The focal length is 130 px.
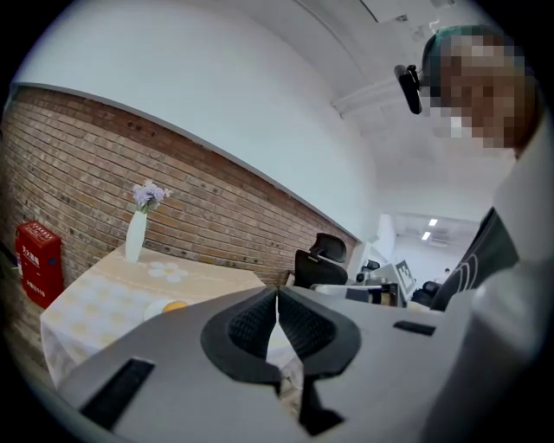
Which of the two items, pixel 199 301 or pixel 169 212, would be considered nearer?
pixel 199 301

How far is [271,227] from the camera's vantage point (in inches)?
44.69

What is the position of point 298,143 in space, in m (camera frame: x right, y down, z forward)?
(0.184, -0.680, 1.026)

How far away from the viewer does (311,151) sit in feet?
3.701

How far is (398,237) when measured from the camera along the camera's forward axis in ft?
13.389

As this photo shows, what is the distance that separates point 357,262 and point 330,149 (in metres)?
2.064

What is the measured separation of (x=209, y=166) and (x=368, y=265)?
9.657ft

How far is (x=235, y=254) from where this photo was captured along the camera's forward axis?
0.976m

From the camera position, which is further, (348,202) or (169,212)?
(348,202)

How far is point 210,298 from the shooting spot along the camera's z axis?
43.1cm

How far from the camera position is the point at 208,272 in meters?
0.623

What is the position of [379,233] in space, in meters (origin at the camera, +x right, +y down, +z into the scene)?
(2.016, 0.230, 2.183)

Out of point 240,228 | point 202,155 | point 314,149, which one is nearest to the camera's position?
point 202,155

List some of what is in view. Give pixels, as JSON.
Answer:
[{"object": "food", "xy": [175, 306]}]

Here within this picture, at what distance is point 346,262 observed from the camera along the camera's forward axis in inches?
87.40

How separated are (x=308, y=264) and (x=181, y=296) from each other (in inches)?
33.85

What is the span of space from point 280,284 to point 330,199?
106.7cm

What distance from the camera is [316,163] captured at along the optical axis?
1.186 metres
